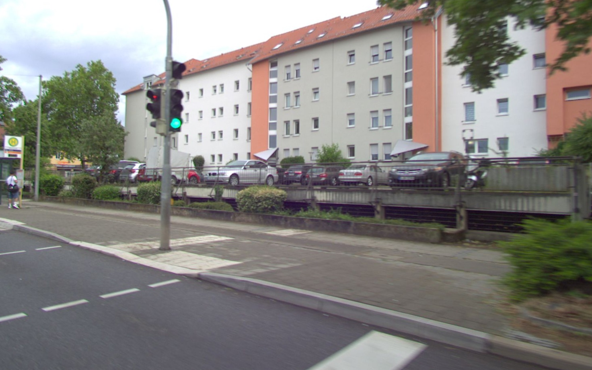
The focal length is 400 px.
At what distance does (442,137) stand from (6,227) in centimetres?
2844

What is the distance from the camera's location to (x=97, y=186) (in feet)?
76.9

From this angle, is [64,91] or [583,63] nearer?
[583,63]

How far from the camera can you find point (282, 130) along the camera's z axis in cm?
3899

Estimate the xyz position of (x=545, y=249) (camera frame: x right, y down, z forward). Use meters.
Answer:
(6.07, 1.51, 10.51)

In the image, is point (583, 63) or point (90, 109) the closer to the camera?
point (583, 63)

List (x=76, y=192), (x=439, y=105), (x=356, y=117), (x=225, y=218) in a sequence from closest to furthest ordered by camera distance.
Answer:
(x=225, y=218), (x=76, y=192), (x=439, y=105), (x=356, y=117)

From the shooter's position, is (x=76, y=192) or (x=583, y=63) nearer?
(x=76, y=192)

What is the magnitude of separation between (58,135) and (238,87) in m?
25.4

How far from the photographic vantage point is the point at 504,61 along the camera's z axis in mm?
8385

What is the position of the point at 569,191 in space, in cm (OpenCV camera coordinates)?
(678, 13, 1072)

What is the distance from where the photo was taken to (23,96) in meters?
28.8

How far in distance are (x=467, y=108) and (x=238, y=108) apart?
23156 mm

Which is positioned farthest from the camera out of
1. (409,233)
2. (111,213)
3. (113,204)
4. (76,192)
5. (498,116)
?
(498,116)

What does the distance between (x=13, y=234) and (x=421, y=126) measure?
27.0 metres

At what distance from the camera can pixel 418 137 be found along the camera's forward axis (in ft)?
101

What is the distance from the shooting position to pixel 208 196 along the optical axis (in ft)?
58.5

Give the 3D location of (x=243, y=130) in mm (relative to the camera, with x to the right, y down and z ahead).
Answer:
(-5726, -5820, 43370)

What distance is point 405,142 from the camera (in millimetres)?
31541

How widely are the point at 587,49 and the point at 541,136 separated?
23.3 meters

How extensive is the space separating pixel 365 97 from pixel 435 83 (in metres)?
5.78

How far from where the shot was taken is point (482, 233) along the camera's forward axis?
38.5 ft

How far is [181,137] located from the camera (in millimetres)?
49666
